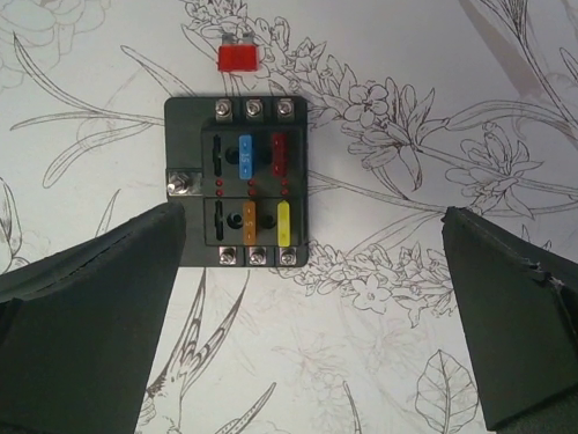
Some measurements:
Looking at the gripper, is the yellow fuse at 284,212 off to its left or its right?
My answer: left.
Test item: indicate whether the blue fuse at 245,139 is located left or right of the gripper.
Left.
How far forward along the gripper's pointing direction does the blue fuse at 245,139 sit relative to the gripper's fingertips? Measure in centimeters. Roughly is fine.
5 cm ahead.
